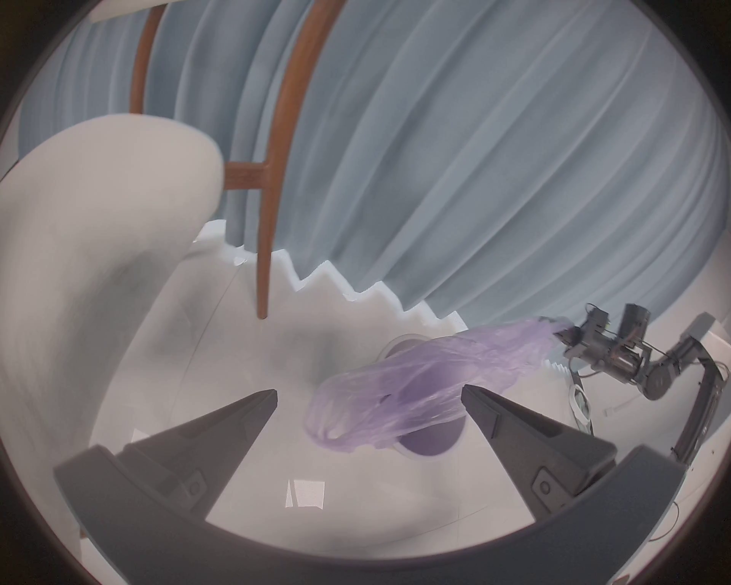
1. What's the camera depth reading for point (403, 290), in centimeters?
67.1 cm
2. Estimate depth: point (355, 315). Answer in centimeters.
63.9 cm
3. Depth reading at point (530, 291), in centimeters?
60.3 cm
